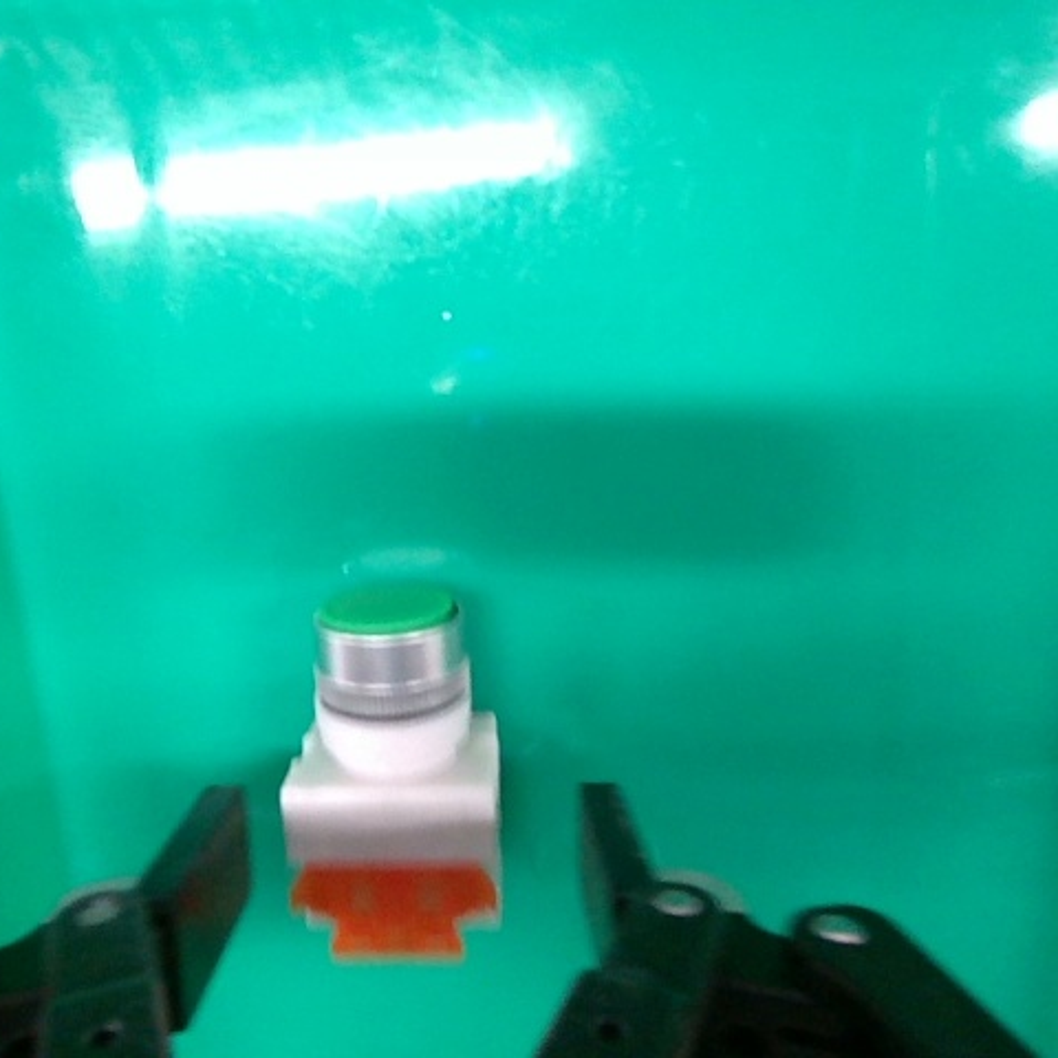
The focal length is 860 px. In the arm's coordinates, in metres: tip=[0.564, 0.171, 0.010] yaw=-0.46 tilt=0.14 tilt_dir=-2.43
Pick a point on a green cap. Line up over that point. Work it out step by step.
Green cap: pixel (389, 609)
Going straight down, the gripper lands at: (413, 861)
Error right in the picture ≈ -0.002 m
Error up in the picture ≈ 0.051 m
Picture right, in the arm's axes = (cos(yaw), sin(yaw)) = (cos(-0.46), sin(-0.46)) = (0.896, -0.444)
Picture up, in the arm's axes = (-sin(yaw), cos(yaw)) = (0.444, 0.896)
Move = error right × picture right + error up × picture up = -0.002 × (0.896, -0.444) + 0.051 × (0.444, 0.896) = (0.021, 0.047) m
Goal = tip + move = (0.564, 0.171) + (0.021, 0.047) = (0.585, 0.218) m
Distance to move = √(0.021² + 0.047²) = 0.051 m
Already lined up (within 0.02 m)? 0.051 ≥ 0.02, so no
